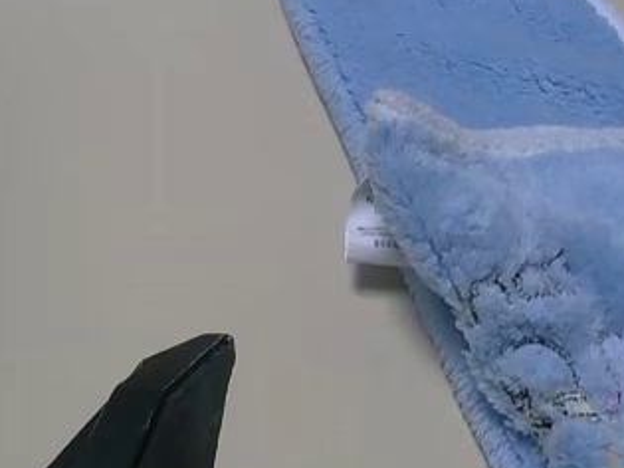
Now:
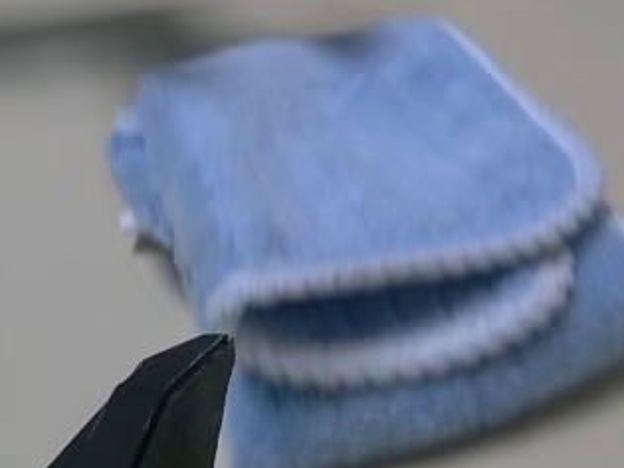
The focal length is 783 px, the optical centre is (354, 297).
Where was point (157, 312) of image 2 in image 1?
[257, 168]
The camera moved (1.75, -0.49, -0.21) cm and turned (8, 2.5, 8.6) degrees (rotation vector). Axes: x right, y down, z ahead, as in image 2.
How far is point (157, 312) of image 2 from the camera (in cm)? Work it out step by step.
Match in image 1: (257, 168)
Lens distortion: small
Corrected for the turn = (257, 168) rotated by (-8, -2.5, -8.6) degrees = (214, 296)
Disparity in x = 214 − 157 = 57 px
Pixels from centre = 214 − 354 = -140 px
Depth = (focal length × move right − pixels from centre × move ahead) ÷ disparity = (783 × 1.75 − (-140) × (-0.21)) ÷ 57 = (1370.25 − 29.4) ÷ 57 = 1340.85 ÷ 57 = 23.5 cm
